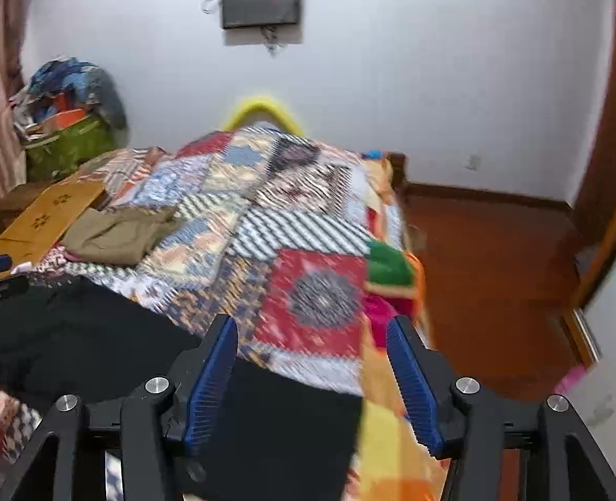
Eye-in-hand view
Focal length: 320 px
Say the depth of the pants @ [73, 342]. That's 34.6 cm.
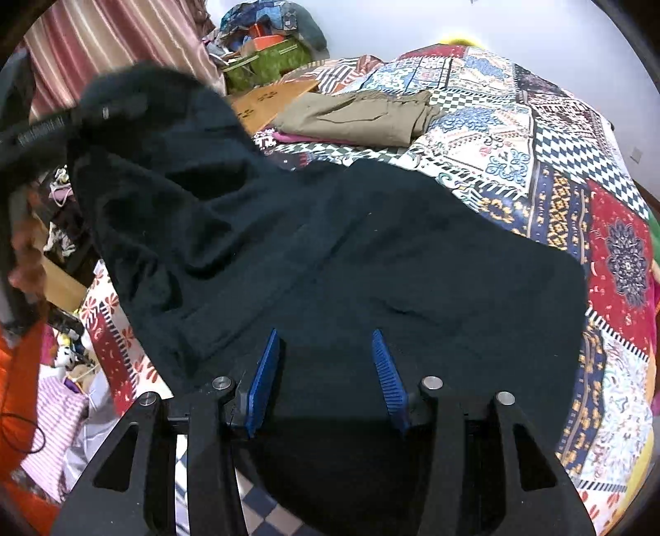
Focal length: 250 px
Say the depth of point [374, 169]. That's 16.1 cm.
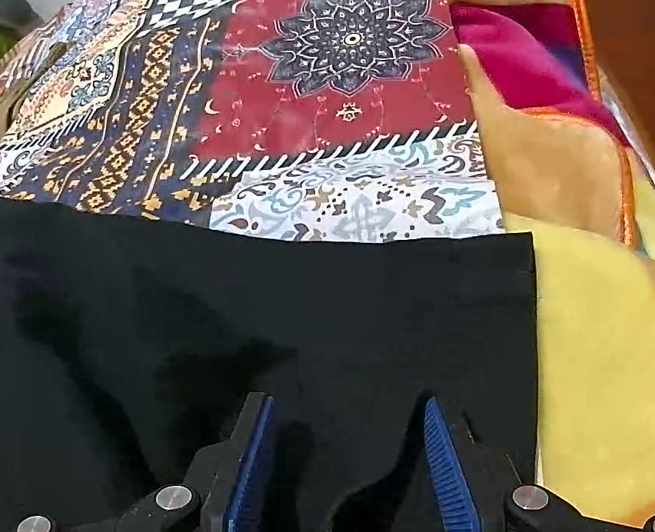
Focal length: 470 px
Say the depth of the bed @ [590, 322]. That's 12.6 cm.
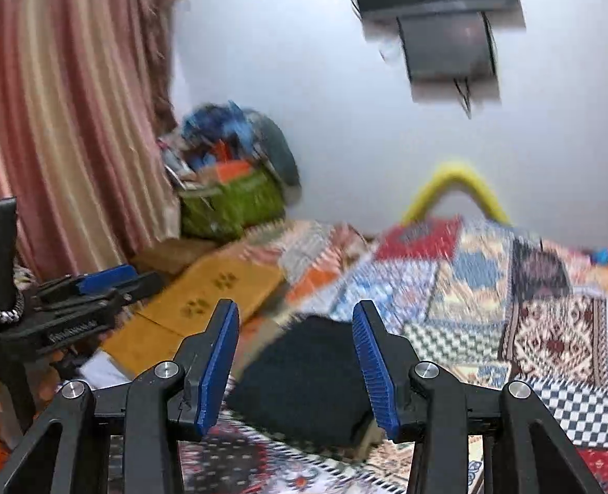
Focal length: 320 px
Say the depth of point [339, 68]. That's 142.9 cm.
